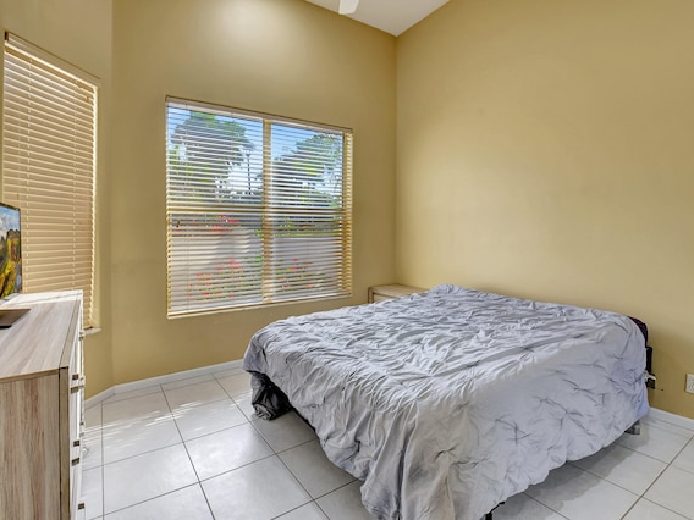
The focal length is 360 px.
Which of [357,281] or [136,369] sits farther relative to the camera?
[357,281]

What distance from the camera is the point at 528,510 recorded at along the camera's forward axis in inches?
65.8

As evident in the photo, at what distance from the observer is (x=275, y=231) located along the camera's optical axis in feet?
11.5

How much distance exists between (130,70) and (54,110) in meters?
0.69

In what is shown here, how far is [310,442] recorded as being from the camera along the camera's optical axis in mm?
2203

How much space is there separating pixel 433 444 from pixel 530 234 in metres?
2.39

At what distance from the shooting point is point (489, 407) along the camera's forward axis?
143cm

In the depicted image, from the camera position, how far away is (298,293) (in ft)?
12.2

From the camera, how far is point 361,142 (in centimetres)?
403

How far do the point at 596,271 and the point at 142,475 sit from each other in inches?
126

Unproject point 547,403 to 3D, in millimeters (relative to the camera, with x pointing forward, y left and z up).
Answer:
(1657, -886, -636)

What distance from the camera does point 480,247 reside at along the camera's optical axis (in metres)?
3.54

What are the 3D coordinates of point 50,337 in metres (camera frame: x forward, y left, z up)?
(1.22, 1.03, -0.27)

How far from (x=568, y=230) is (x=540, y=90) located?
116 centimetres

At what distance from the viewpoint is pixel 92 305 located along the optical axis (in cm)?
260

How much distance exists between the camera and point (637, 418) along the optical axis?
7.21 feet

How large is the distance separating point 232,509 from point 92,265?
1950 mm

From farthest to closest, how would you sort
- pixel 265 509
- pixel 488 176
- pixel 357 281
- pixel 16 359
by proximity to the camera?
pixel 357 281 → pixel 488 176 → pixel 265 509 → pixel 16 359

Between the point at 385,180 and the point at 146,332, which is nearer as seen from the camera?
the point at 146,332

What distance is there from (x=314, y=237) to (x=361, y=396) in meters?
2.38

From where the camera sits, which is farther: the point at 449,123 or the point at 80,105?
the point at 449,123

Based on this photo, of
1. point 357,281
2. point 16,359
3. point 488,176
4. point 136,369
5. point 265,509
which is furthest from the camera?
point 357,281

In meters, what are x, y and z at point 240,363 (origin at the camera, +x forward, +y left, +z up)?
(3.36, 1.00, -0.96)
